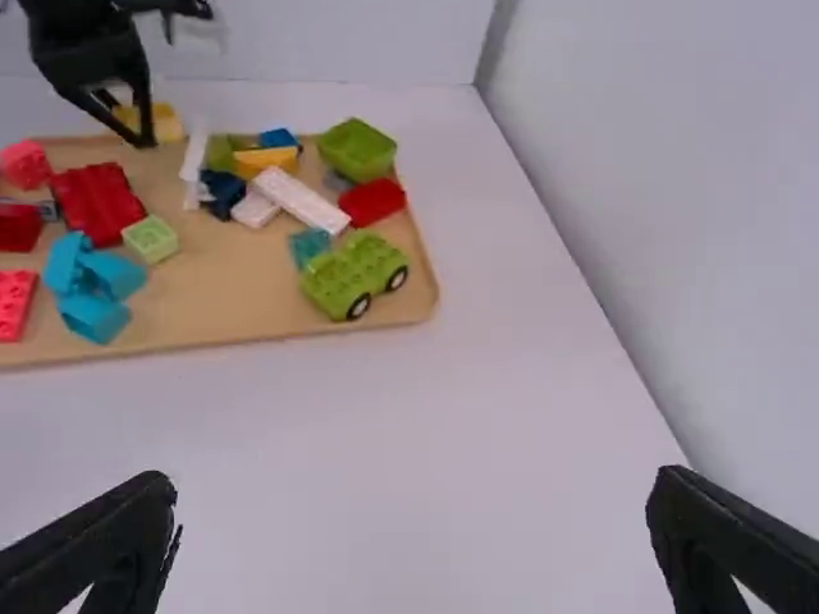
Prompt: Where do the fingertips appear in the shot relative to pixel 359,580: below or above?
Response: In the shot, the fingertips are above pixel 359,580.

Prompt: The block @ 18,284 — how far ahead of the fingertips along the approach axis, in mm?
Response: About 290 mm along the axis.

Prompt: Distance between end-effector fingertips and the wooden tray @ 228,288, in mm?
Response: I estimate 381 mm.

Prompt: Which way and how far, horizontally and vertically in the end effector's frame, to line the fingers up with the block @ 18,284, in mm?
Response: The gripper should go 311 mm left and 78 mm down.

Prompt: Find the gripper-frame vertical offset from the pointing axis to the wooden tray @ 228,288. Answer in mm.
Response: Shift 99 mm down.

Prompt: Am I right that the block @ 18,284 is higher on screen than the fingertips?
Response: Yes.

